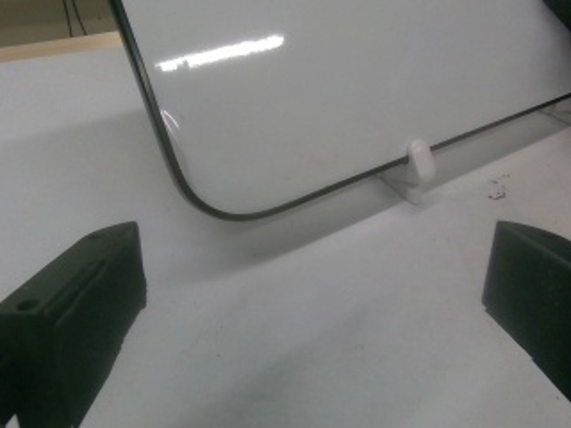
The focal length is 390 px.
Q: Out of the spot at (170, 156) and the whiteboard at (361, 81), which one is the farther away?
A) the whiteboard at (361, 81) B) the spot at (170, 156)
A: A) the whiteboard at (361, 81)
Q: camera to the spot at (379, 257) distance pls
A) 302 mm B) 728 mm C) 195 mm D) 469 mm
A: C) 195 mm
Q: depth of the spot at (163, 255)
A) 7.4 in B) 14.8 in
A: A) 7.4 in
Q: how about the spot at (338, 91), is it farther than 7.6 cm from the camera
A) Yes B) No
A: A) Yes
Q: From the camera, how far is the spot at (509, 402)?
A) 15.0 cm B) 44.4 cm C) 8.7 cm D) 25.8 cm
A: A) 15.0 cm
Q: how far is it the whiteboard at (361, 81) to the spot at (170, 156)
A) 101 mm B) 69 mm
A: A) 101 mm
